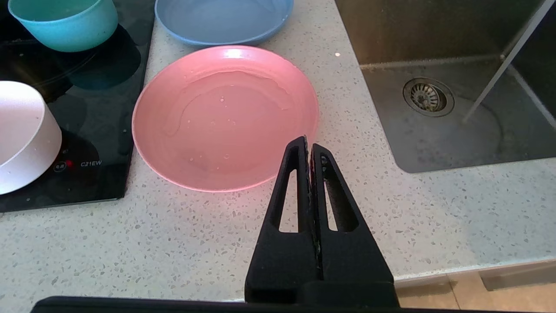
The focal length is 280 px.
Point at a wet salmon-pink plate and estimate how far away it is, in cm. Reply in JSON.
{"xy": [226, 117], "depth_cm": 33.2}
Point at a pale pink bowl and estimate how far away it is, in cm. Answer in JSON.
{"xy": [22, 135], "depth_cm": 31.0}
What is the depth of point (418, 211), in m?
0.271
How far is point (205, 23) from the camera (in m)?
0.425
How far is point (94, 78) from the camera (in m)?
0.364
